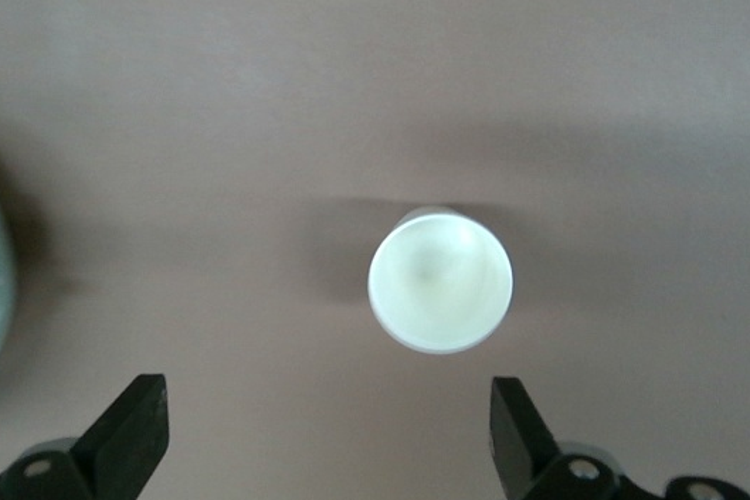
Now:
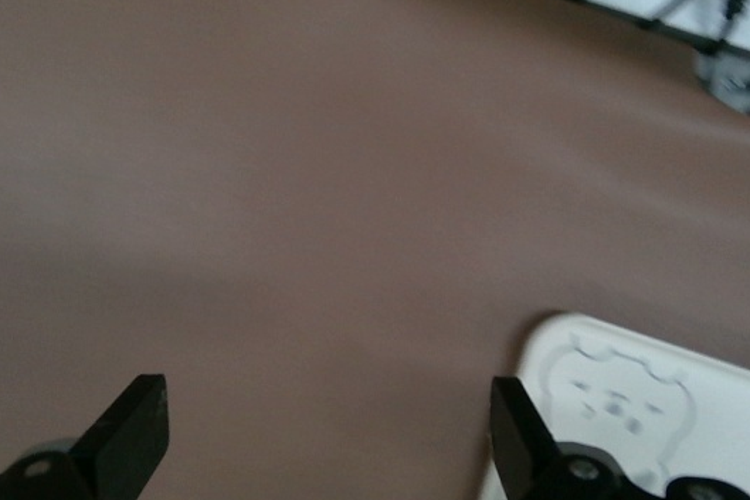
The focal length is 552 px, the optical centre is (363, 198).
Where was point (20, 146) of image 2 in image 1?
out of view
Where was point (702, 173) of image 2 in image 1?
out of view
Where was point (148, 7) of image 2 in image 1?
out of view
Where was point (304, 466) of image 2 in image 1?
[733, 189]
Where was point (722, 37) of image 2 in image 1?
out of view
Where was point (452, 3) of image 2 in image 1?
out of view
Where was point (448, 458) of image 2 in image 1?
out of view
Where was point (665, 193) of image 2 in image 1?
out of view
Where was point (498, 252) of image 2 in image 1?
out of view
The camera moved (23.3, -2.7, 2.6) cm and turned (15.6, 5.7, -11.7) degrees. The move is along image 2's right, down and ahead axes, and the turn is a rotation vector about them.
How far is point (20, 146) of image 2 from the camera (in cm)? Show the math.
Match in image 1: out of view, so can't triangulate
Estimated depth ~ 35.2 cm
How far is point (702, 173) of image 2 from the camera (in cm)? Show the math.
Match in image 1: out of view, so can't triangulate
Estimated depth ~ 37.4 cm
